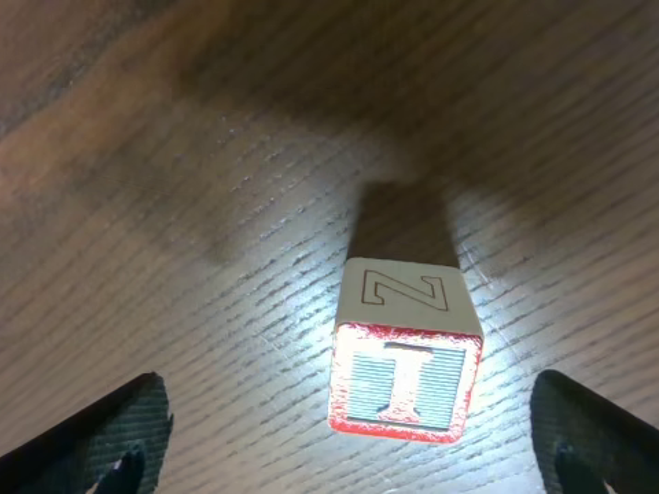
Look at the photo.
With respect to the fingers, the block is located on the right.
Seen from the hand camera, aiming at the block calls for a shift up.
